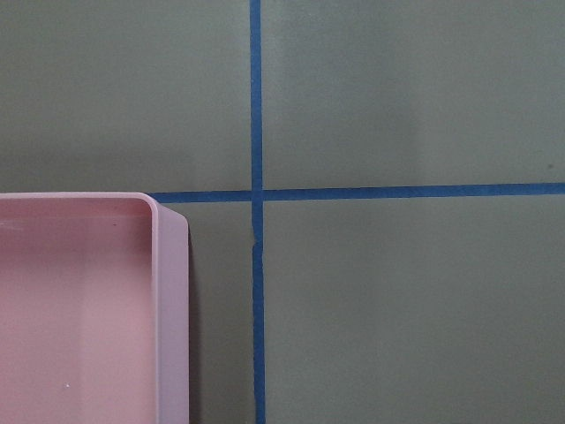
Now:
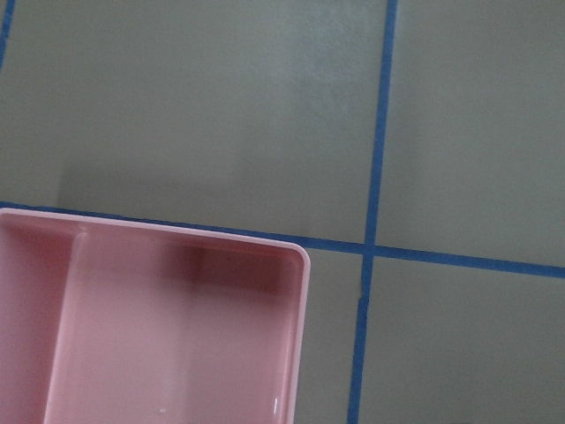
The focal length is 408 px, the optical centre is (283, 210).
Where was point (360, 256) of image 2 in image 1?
[249, 203]
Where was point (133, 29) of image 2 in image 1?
out of view
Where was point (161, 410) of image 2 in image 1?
[66, 384]
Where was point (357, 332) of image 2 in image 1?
[254, 280]
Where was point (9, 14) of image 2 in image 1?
out of view
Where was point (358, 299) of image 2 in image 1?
[252, 247]
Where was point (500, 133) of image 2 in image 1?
[380, 57]
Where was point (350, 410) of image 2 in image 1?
[255, 358]
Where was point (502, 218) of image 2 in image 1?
[389, 145]
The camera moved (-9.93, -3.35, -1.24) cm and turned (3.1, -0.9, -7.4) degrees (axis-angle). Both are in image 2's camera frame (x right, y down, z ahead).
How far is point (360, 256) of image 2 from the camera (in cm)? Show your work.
Same point in image 1: (249, 203)
Lens distortion: small
With the camera's turn undone = (249, 203) rotated by (-3.1, 0.9, 7.4) degrees = (255, 221)
Parallax in x = 255 - 360 = -105 px
Pixels from centre = 255 - 283 = -28 px
Depth = (focal length × move right - pixels from centre × move ahead) / parallax = (408 × (-9.93) - (-28) × (-1.24)) / (-105) = (-4051.44 - 34.72) / (-105) = -4086.16 / (-105) = 38.9 cm
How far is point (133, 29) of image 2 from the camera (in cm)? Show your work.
Same point in image 1: out of view, so can't triangulate
Depth ≈ 42.8 cm
